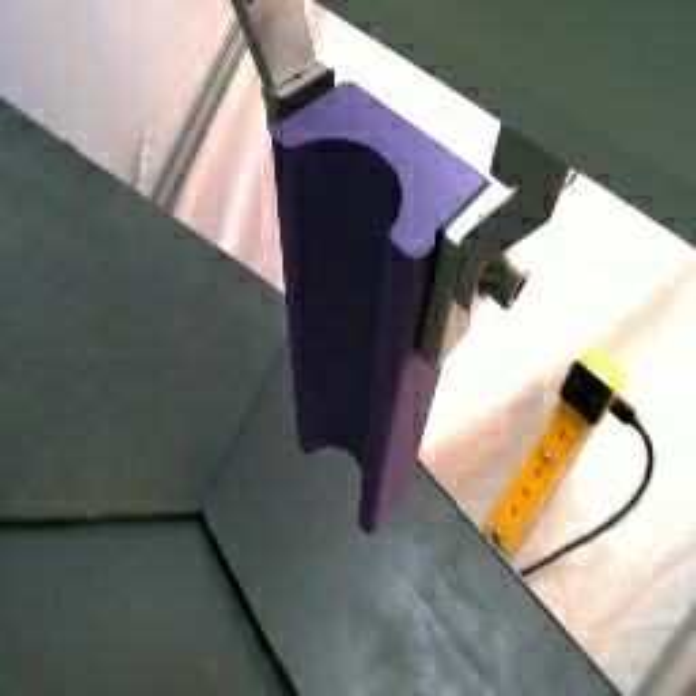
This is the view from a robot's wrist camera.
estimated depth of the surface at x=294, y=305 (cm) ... 18.6
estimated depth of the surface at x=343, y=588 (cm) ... 37.0
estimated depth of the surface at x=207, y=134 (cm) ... 84.3
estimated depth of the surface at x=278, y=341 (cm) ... 52.6
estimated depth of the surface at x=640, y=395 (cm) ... 45.6
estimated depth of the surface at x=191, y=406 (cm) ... 39.9
